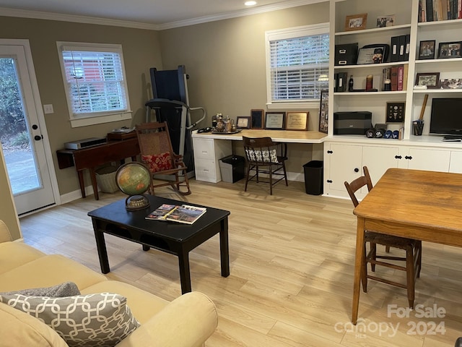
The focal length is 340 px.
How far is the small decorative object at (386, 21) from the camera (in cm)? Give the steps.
Edge pixels: (376, 22), (394, 20)
True size: about 20.0 cm
Apparent size = sqrt((394 - 376)^2 + (22 - 20)^2) = 18 px
Depth = focal length * true size / apparent size = 340 * 20.0 / 18 = 377.8 cm
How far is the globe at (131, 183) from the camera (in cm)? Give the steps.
Edge pixels: (133, 161), (133, 210)
True size: about 37.6 cm
Apparent size = 210 - 161 = 49 px
Depth = focal length * true size / apparent size = 340 * 37.6 / 49 = 260.9 cm
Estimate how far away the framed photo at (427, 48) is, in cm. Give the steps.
Edge pixels: (426, 40), (426, 59)
True size: about 20.6 cm
Apparent size = 59 - 40 = 19 px
Depth = focal length * true size / apparent size = 340 * 20.6 / 19 = 368.6 cm
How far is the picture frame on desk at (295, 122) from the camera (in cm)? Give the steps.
Edge pixels: (285, 121), (308, 121)
True size: about 31.8 cm
Apparent size = 308 - 285 = 23 px
Depth = focal length * true size / apparent size = 340 * 31.8 / 23 = 470.1 cm
